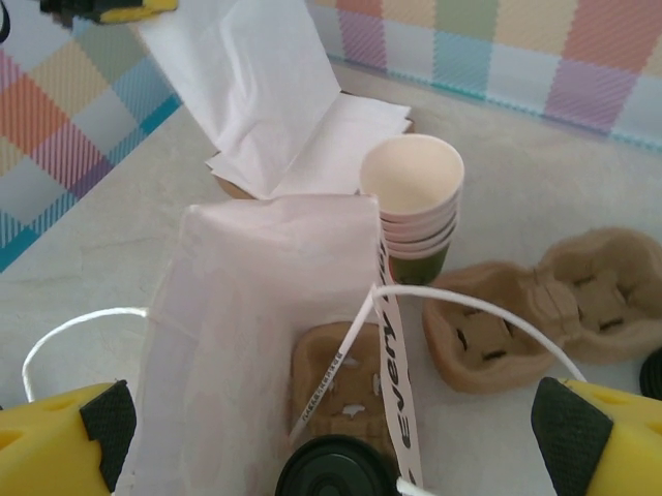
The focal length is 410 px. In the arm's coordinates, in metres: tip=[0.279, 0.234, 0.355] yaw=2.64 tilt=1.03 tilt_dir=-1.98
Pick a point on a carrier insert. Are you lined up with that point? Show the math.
Carrier insert: pixel (341, 388)
Going straight down, the gripper lands at: (386, 471)
Error right in the image ~ -0.045 m
Error up in the image ~ 0.085 m
Image right, in the arm's axes = (cos(yaw), sin(yaw)) = (cos(2.64), sin(2.64)) = (-0.877, 0.481)
Image up, in the arm's axes = (-sin(yaw), cos(yaw)) = (-0.481, -0.877)
Move = error right * image right + error up * image up = -0.045 * (-0.877, 0.481) + 0.085 * (-0.481, -0.877) = (-0.001, -0.096) m
Goal = tip + move = (0.279, 0.234) + (-0.001, -0.096) = (0.278, 0.138) m
Length of the move = sqrt((-0.001)**2 + (-0.096)**2) = 0.096 m
Lined up (within 0.02 m)? 0.096 >= 0.02, so no
